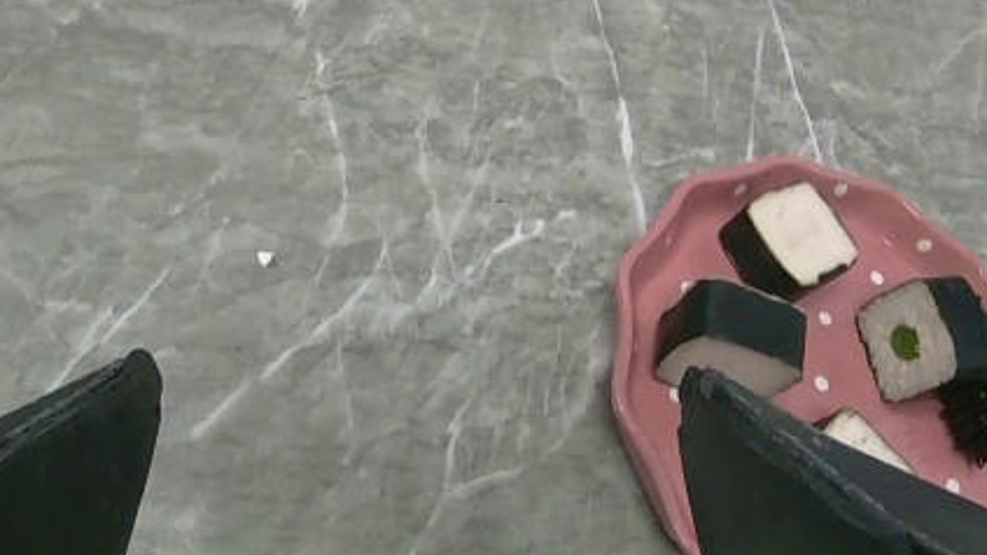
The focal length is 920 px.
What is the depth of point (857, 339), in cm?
36.6
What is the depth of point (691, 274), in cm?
35.6
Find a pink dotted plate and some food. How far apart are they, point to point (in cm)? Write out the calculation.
Pink dotted plate: pixel (904, 246), depth ≈ 38.9 cm
Food: pixel (726, 327), depth ≈ 30.0 cm
Offset across the image ≈ 10.8 cm
Depth offset = 38.9 − 30.0 = 8.9 cm
Distance = √(offset across the image² + depth offset²) = √(10.8² + 8.9²) = 14.0 cm
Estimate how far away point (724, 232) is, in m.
0.36
